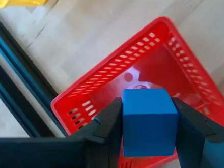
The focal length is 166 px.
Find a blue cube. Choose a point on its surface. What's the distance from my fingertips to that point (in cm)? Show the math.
Where the fingertips would meet: pixel (147, 106), depth ≈ 11.0 cm
Blue cube: pixel (149, 118), depth ≈ 8.2 cm
Ahead = object depth − fingertip depth = 8.2 − 11.0 = -2.8 cm
Right of the fingertips ≈ -0.1 cm
Down from the fingertips ≈ 0.1 cm
Distance = √(ahead² + right² + down²) = √((-2.8)² + (-0.1)² + 0.1²) = 2.8 cm
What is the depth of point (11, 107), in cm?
26.0
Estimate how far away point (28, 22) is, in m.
0.245
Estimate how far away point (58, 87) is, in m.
0.247
